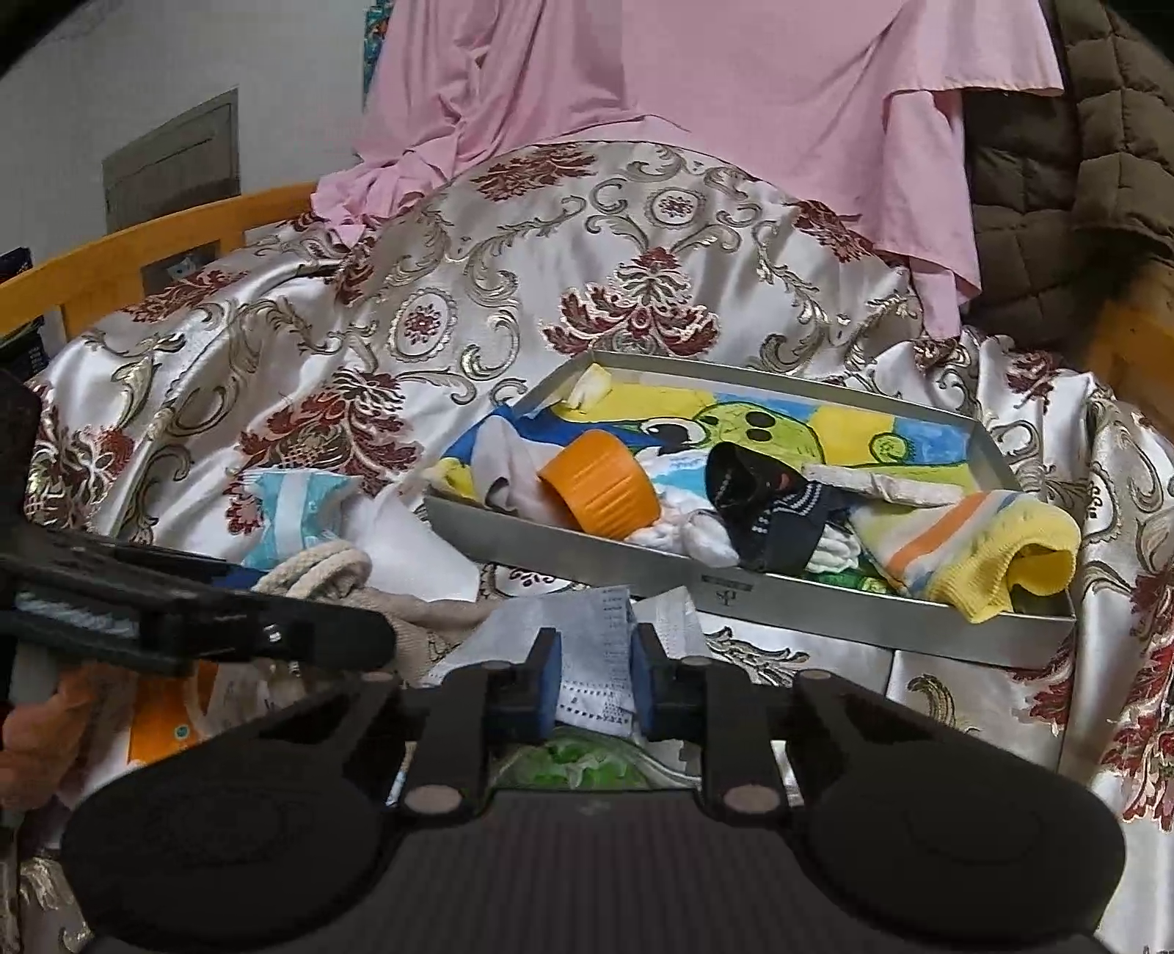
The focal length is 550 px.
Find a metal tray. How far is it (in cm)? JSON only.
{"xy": [844, 613], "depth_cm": 22.3}
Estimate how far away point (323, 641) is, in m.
0.12
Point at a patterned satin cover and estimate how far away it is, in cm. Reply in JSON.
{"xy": [514, 294], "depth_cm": 49.2}
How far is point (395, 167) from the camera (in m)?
0.77
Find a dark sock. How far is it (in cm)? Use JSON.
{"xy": [771, 507], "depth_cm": 23.5}
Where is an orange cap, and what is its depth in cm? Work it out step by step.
Pixel: (599, 494)
Opposite edges: (569, 444), (635, 530)
Apparent span = √((635 − 569)² + (530 − 444)²) = 108 px
Actual span ≈ 5.4 cm
Distance from the camera = focal length × actual span / apparent span = 550 × 5.4 / 108 = 27.5 cm
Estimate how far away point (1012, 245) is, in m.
0.43
